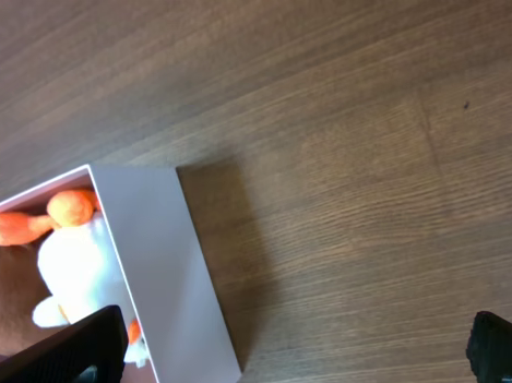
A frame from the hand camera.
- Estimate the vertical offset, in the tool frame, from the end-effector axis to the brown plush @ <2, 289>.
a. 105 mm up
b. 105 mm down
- b. 105 mm down
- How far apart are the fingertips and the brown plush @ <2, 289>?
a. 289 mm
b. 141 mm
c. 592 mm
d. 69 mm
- a. 289 mm
